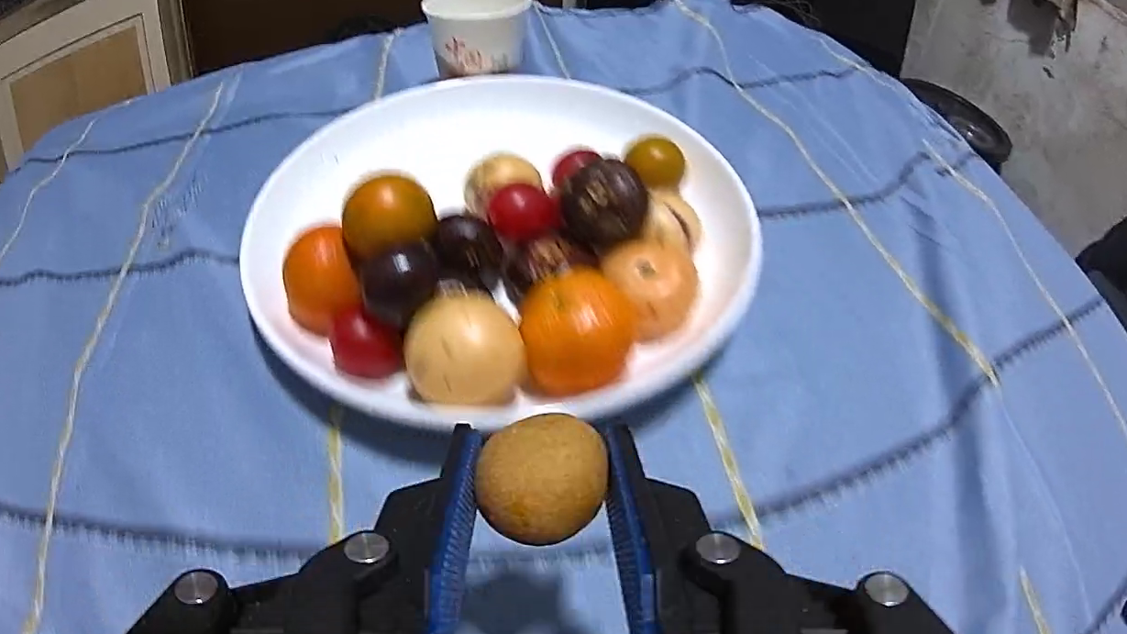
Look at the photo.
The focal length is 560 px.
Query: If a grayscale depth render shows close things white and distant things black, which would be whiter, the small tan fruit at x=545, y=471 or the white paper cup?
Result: The small tan fruit
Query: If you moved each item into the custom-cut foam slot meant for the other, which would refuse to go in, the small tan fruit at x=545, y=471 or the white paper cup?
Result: The white paper cup
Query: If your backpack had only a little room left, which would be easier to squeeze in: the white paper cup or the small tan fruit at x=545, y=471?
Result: The small tan fruit
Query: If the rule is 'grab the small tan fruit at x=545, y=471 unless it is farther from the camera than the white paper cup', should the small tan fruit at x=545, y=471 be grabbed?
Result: Yes
